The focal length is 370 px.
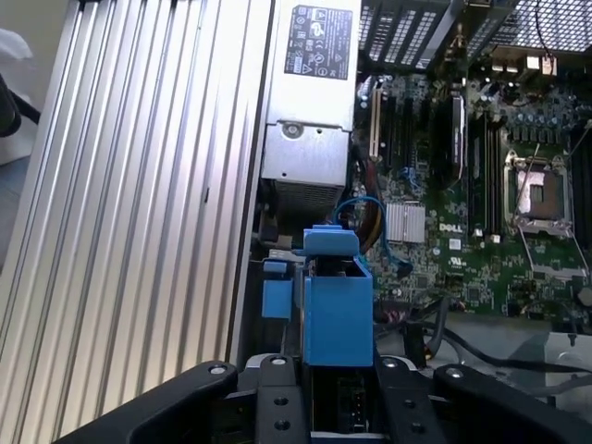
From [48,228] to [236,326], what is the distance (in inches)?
12.54

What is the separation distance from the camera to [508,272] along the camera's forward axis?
15.89 inches

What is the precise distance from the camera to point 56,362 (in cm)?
39.9

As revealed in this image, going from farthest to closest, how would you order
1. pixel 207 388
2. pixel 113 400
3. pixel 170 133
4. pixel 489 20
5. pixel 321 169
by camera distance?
1. pixel 170 133
2. pixel 113 400
3. pixel 489 20
4. pixel 321 169
5. pixel 207 388

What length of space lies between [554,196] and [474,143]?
11.3cm

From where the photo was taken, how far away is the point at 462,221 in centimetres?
41.2

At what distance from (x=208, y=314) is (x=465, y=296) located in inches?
11.28

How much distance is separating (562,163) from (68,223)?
1.918 ft

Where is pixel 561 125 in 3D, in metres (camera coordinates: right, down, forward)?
(0.317, -0.121, 0.432)

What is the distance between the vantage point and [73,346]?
1.334 feet

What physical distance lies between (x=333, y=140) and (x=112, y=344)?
1.101 ft

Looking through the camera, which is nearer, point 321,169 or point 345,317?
point 345,317

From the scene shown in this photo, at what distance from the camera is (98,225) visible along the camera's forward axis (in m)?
0.43

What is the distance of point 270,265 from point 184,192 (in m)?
0.22

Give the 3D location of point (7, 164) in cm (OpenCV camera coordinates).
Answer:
(-47.8, -10.3, 59.8)

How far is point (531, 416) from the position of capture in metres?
0.08

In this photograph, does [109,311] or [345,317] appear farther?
[109,311]

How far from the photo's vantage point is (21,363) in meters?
0.40

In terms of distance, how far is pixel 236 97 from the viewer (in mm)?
465

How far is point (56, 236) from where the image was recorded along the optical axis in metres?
0.42

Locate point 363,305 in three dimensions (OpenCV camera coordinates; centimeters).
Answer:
(2.1, 2.5, 11.3)

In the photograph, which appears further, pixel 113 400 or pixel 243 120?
pixel 243 120

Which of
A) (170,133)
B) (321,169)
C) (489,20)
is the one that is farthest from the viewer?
(170,133)
